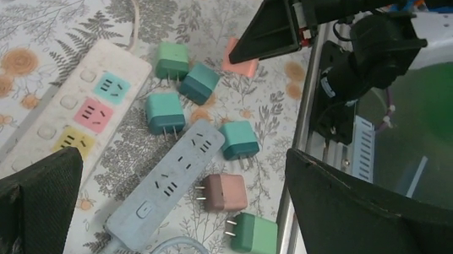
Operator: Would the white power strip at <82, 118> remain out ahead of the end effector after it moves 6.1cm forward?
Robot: yep
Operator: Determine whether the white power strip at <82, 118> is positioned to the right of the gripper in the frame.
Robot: nope
